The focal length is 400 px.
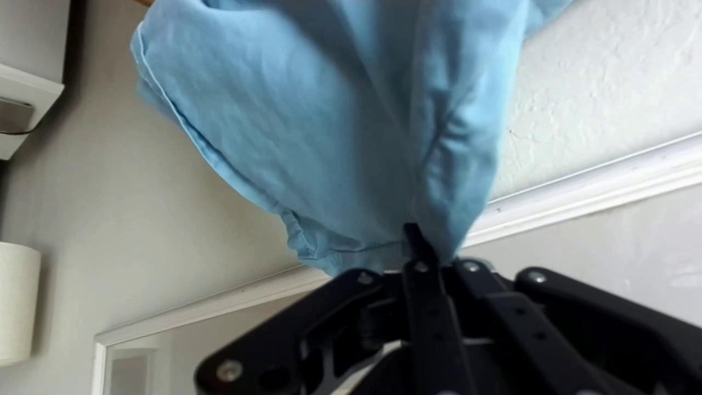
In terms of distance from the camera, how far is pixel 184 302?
53.9 cm

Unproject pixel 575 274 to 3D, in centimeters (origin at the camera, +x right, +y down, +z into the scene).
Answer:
(13.8, 4.6, 25.1)

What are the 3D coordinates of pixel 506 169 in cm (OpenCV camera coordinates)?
(11.1, -2.2, 29.3)

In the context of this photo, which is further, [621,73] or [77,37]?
[77,37]

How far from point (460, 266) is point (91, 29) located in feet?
4.077

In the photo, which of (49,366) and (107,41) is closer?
(49,366)

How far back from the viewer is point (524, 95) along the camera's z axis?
0.295 metres

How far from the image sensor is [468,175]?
13.8cm

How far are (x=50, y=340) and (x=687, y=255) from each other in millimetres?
1065

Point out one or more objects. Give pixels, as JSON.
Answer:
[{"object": "blue cloth", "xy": [324, 131]}]

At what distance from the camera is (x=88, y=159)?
0.882 metres

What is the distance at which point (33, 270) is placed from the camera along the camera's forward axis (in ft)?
2.793

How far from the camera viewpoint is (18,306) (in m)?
0.799

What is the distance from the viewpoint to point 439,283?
11.8 centimetres

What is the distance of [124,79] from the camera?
825 mm

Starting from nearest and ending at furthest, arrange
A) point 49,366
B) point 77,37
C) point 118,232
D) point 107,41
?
1. point 118,232
2. point 49,366
3. point 107,41
4. point 77,37

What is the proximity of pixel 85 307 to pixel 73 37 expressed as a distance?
2.690ft

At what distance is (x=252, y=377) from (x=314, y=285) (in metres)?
0.307
